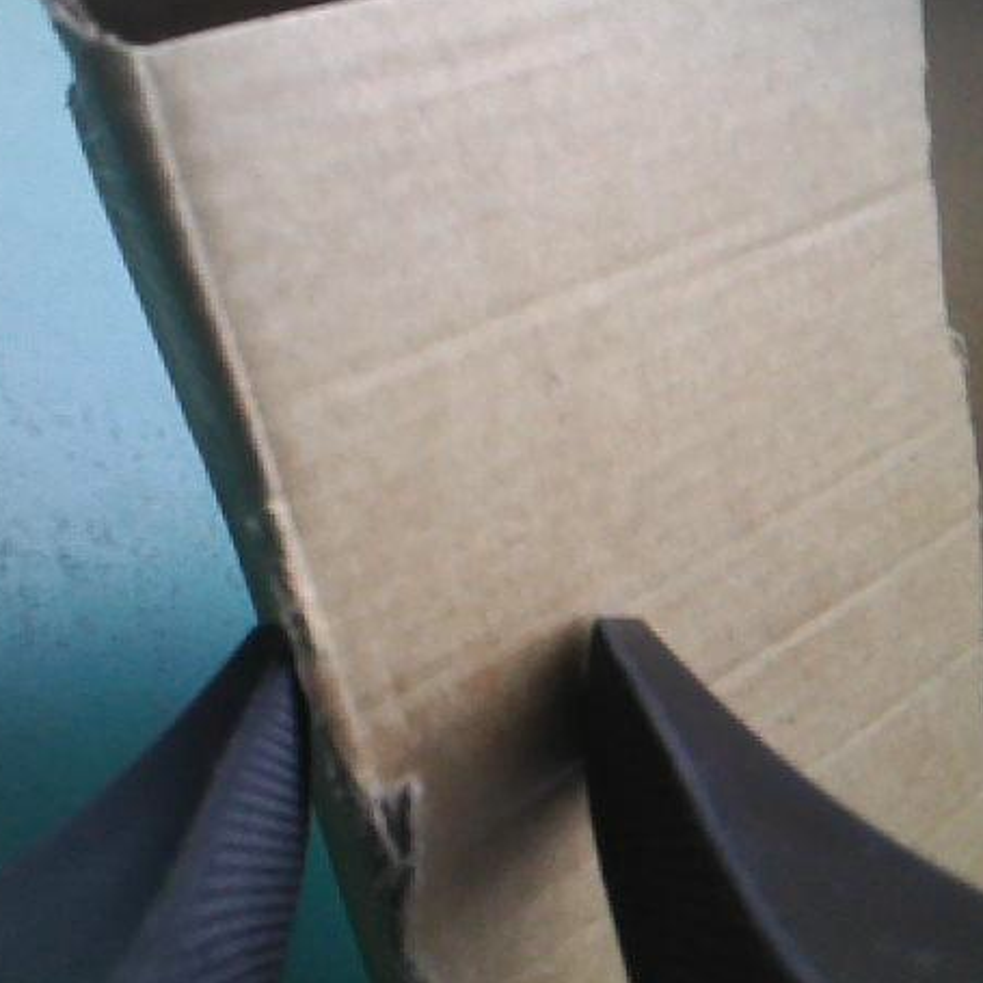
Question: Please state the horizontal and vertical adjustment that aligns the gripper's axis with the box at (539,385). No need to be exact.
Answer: 0.01 m to the right, 0.04 m up

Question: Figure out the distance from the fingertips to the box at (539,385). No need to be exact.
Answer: 0.04 m

